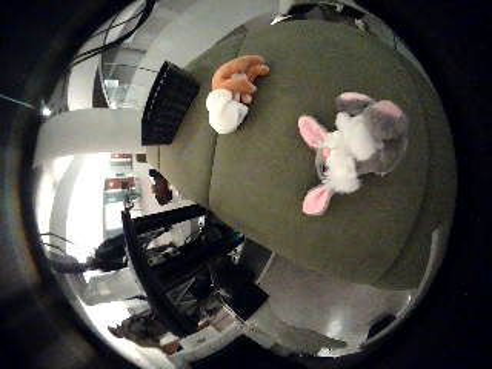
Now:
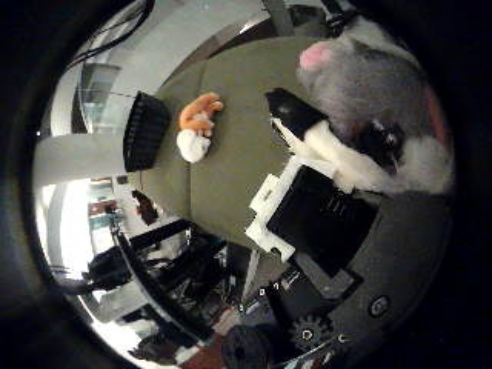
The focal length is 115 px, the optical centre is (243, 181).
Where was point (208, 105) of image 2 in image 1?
[250, 67]
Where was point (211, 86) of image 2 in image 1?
[253, 53]
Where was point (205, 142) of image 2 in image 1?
[242, 108]
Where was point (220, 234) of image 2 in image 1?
[241, 228]
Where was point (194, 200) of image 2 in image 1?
[215, 183]
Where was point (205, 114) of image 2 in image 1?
[245, 76]
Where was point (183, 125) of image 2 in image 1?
[217, 84]
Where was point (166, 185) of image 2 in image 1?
[185, 163]
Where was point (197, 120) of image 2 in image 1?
[236, 80]
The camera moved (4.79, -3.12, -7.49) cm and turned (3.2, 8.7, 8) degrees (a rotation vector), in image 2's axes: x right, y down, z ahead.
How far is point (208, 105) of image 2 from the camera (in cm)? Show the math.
Same point in image 1: (250, 67)
Lens distortion: too large to triangulate
Depth ≈ 28.1 cm
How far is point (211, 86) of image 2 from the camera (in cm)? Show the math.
Same point in image 1: (253, 53)
Lens distortion: too large to triangulate
Depth ≈ 32.5 cm
